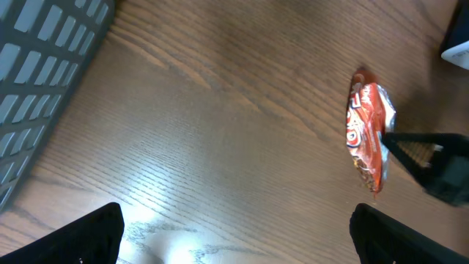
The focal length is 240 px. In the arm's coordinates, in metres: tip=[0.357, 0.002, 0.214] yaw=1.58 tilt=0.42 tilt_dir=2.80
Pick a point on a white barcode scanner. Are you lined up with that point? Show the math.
White barcode scanner: at (455, 46)
Going straight down, the gripper lands at: (210, 146)
Offset right in the image: about 0.328 m
Offset up in the image: about 0.137 m
Image right, in the arm's axes = (cos(yaw), sin(yaw)) = (cos(1.58), sin(1.58)) = (-0.009, 1.000)
Image up, in the arm's axes = (-sin(yaw), cos(yaw)) = (-1.000, -0.009)
Move = offset right * image right + offset up * image up = 0.328 * (-0.009, 1.000) + 0.137 * (-1.000, -0.009) = (-0.140, 0.327) m
Goal = tip + move = (0.357, 0.002) + (-0.140, 0.327) = (0.217, 0.329) m
Distance to move = sqrt((-0.140)^2 + 0.327^2) = 0.356 m
Lined up (within 0.02 m)? 0.356 >= 0.02, so no
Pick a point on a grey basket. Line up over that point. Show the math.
Grey basket: at (53, 29)
Going straight down, the gripper lands at: (210, 146)
Offset right in the image: about -0.125 m
Offset up in the image: about 0.105 m
Image right, in the arm's axes = (cos(yaw), sin(yaw)) = (cos(1.58), sin(1.58)) = (-0.009, 1.000)
Image up, in the arm's axes = (-sin(yaw), cos(yaw)) = (-1.000, -0.009)
Move = offset right * image right + offset up * image up = -0.125 * (-0.009, 1.000) + 0.105 * (-1.000, -0.009) = (-0.104, -0.126) m
Goal = tip + move = (0.357, 0.002) + (-0.104, -0.126) = (0.253, -0.124) m
Distance to move = sqrt((-0.104)^2 + (-0.126)^2) = 0.163 m
Lined up before moving (within 0.02 m)? 0.163 >= 0.02, so no
